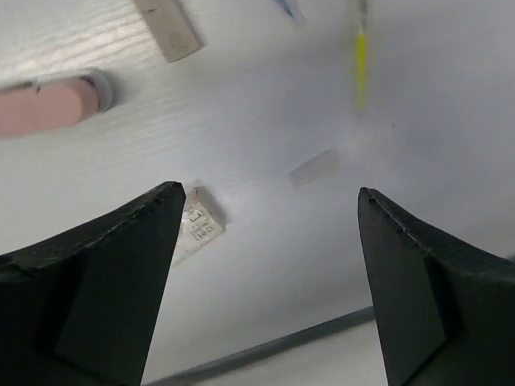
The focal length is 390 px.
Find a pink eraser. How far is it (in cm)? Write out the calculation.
Position in the image: (9, 113)
Opposite edges: (32, 84), (40, 131)
Apparent span = √((40 − 32)² + (131 − 84)²) = 48 px
Real span ≈ 2.4 cm
Depth = focal length × real span ÷ apparent span = 390 × 2.4 ÷ 48 = 19.5 cm
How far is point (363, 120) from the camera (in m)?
0.26
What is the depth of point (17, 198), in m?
0.24
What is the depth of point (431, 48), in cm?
24.7
